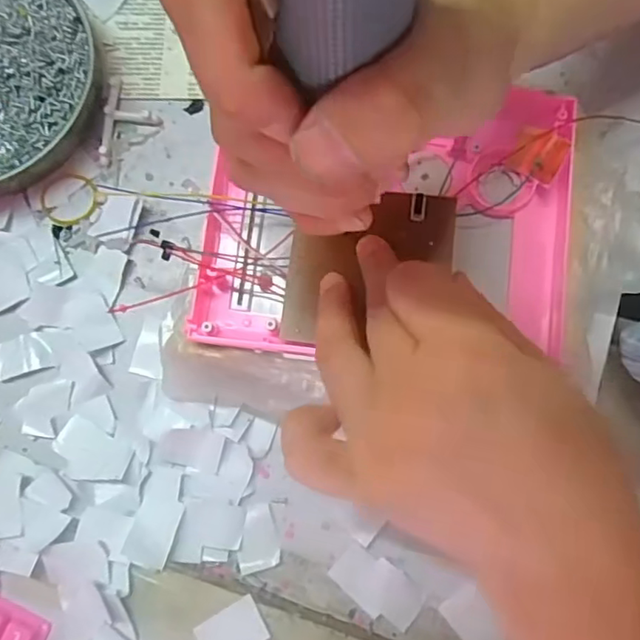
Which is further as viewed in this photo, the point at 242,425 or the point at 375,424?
the point at 242,425

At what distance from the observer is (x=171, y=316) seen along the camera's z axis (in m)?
0.282

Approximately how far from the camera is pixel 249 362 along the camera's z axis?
0.879 feet

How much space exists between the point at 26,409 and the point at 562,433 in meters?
0.247

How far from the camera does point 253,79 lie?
0.131 metres

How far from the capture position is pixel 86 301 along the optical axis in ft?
1.002

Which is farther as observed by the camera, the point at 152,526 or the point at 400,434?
the point at 152,526

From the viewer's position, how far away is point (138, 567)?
26.9 cm

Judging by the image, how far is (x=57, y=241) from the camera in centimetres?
31.4

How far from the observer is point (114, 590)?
26.7cm

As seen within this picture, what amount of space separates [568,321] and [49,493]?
253mm

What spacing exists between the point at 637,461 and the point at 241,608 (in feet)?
0.766

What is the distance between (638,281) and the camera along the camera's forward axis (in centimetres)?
27.5

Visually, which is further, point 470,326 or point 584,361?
point 584,361

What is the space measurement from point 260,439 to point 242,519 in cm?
3.8

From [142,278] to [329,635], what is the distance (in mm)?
195

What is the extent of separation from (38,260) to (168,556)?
0.164 m

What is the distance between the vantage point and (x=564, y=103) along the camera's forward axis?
0.271m

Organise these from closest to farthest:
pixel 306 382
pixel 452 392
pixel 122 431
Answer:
pixel 452 392 → pixel 306 382 → pixel 122 431

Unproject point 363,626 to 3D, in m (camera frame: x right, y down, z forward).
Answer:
(0.020, 0.142, 0.275)

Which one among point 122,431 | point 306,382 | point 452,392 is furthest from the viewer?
point 122,431

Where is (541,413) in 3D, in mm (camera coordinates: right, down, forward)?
(67, 28, 181)

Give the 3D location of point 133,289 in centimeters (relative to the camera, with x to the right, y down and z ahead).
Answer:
(-9.8, -1.6, 31.2)
